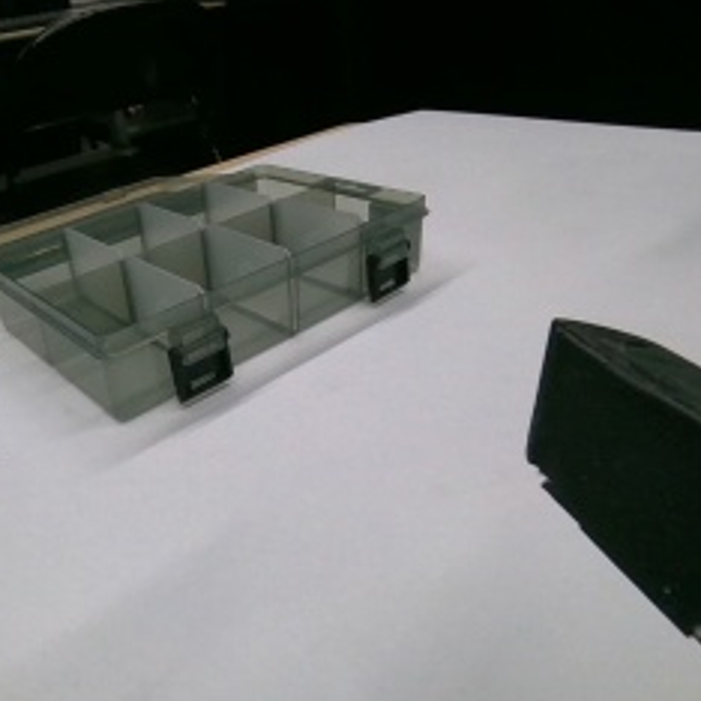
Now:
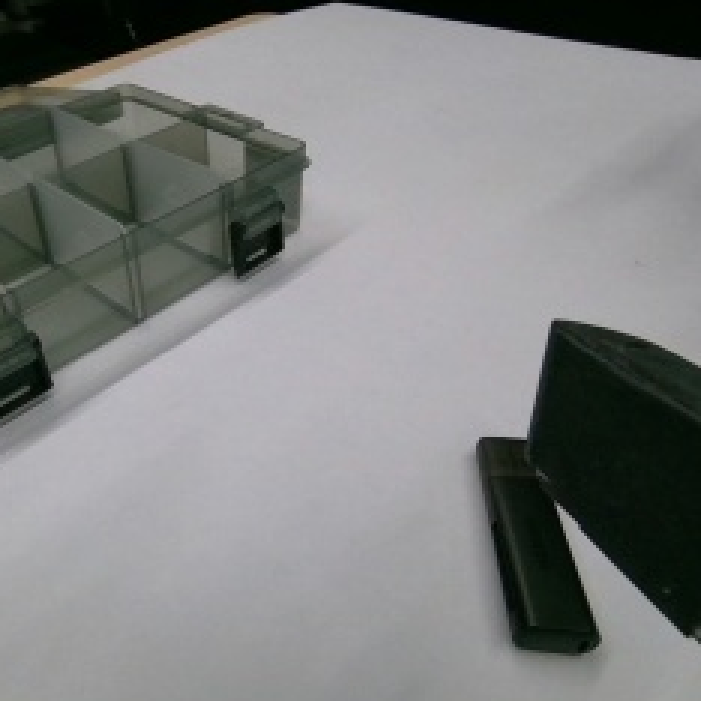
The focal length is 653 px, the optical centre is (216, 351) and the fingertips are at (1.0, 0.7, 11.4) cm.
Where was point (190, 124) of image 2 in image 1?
[318, 191]
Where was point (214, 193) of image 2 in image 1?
[354, 231]
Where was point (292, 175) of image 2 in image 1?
[414, 221]
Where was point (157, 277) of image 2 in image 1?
[306, 301]
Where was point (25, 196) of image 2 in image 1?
[196, 239]
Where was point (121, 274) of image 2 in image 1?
[283, 290]
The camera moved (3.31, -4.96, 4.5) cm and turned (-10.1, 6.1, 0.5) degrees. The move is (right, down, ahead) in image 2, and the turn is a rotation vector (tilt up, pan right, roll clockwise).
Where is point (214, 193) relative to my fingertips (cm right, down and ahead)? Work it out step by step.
Same point in image 1: (354, 231)
Lens distortion: small
With the camera's turn undone = (354, 231) rotated by (10.1, -6.1, -0.5) degrees = (286, 109)
Shift in y = 109 − 193 = -84 px
Pixels from centre = 109 − 351 = -242 px
Depth = (focal length × move down − pixels from centre × move ahead) ÷ shift = (653 × (-4.96) − (-242) × 4.5) ÷ (-84) = (-3238.88 − (-1089)) ÷ (-84) = -2149.88 ÷ (-84) = 25.6 cm
Right of the camera = (x − centre x) × depth ÷ focal length = (214 − 216) × 25.6 ÷ 653 = -0.1 cm
Down from the camera = (y − centre y) × depth ÷ focal length = (193 − 351) × 25.6 ÷ 653 = -6.2 cm
From the fingertips = (right, down, depth) − fingertips = (-0.1, -6.2, 25.6) − (1.0, 0.7, 11.4) = (-1.1, -6.9, 14.2) cm
If I closed now, would that point be between the fingertips? no
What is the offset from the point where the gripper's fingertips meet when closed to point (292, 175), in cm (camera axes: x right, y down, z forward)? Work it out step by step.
Same point in image 1: (414, 221)
Lens distortion: small
With the camera's turn undone = (414, 221) rotated by (10.1, -6.1, -0.5) degrees = (347, 99)
Shift in y = 99 − 175 = -76 px
Pixels from centre = 99 − 351 = -252 px
Depth = (focal length × move down − pixels from centre × move ahead) ÷ shift = (653 × (-4.96) − (-252) × 4.5) ÷ (-76) = (-3238.88 − (-1134)) ÷ (-76) = -2104.88 ÷ (-76) = 27.7 cm
Right of the camera = (x − centre x) × depth ÷ focal length = (292 − 216) × 27.7 ÷ 653 = 3.2 cm
Down from the camera = (y − centre y) × depth ÷ focal length = (175 − 351) × 27.7 ÷ 653 = -7.5 cm
From the fingertips = (right, down, depth) − fingertips = (3.2, -7.5, 27.7) − (1.0, 0.7, 11.4) = (2.2, -8.2, 16.3) cm
If I closed now, would that point be between the fingertips? no
